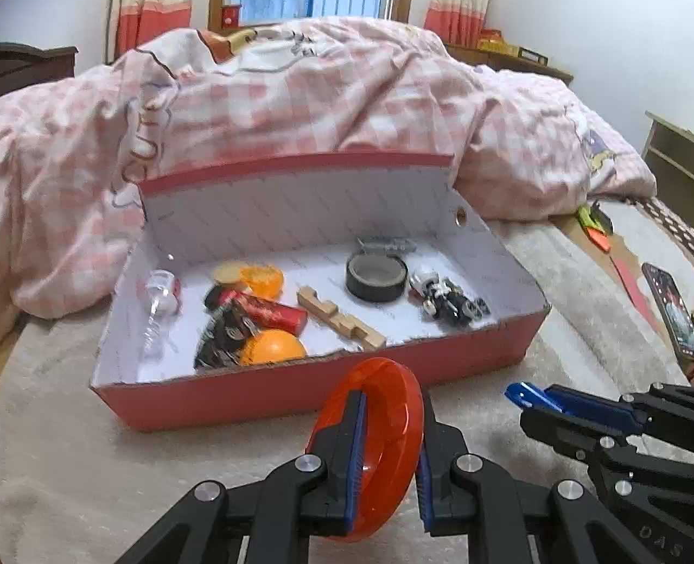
which one closer to camera, the black tape roll at 375,274 or the open red cardboard box at 226,399? open red cardboard box
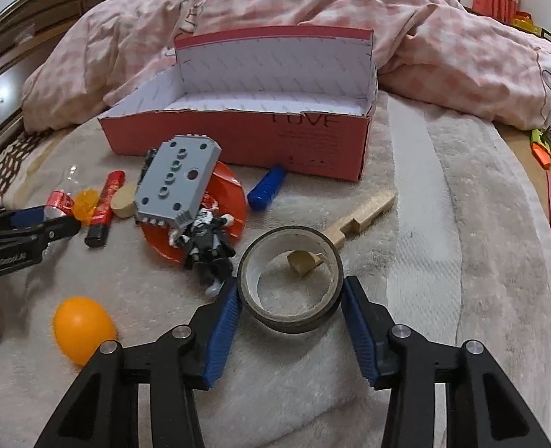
which one closer to camera, the red box at 242,136 or the surface at 354,118? surface at 354,118
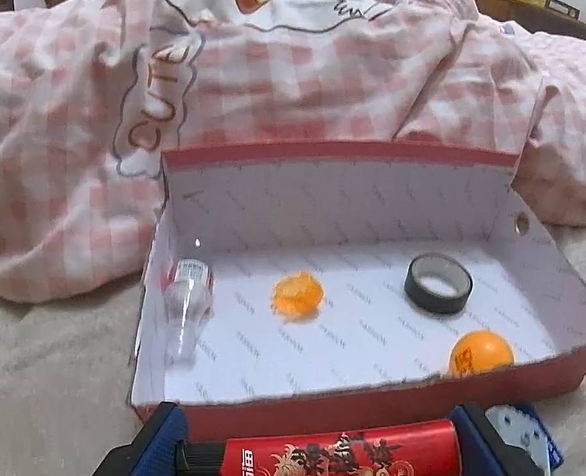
which one closer to camera, the surface at 317,81 or the surface at 13,379? surface at 13,379
